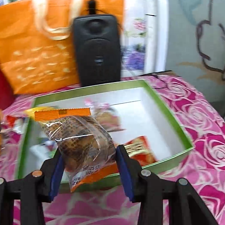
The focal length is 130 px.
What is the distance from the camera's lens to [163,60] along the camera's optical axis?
468 mm

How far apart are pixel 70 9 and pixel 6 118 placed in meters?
0.345

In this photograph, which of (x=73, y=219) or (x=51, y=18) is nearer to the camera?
(x=73, y=219)

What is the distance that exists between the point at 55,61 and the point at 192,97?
461 millimetres

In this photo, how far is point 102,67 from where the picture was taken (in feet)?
1.070

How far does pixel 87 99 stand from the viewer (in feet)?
1.044

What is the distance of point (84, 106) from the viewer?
32.7 cm

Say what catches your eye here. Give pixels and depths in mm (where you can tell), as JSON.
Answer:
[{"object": "black speaker", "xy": [97, 49], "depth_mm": 296}, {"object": "clear pastry packet", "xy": [83, 142]}, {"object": "orange tote bag", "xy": [36, 50], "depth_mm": 324}]

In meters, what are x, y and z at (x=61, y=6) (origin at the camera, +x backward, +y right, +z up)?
(-0.278, -0.135, 0.320)

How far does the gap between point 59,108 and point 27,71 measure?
0.596 feet

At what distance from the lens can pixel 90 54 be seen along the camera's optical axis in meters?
0.302

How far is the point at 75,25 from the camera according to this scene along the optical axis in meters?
0.255

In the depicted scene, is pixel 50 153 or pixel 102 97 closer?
pixel 50 153

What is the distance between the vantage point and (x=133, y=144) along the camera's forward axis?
210 mm

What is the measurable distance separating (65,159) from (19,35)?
39.3 cm

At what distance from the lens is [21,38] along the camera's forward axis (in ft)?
0.910

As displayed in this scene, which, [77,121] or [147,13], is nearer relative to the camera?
[77,121]

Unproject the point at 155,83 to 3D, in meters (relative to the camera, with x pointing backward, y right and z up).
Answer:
(-0.444, 0.154, 0.103)
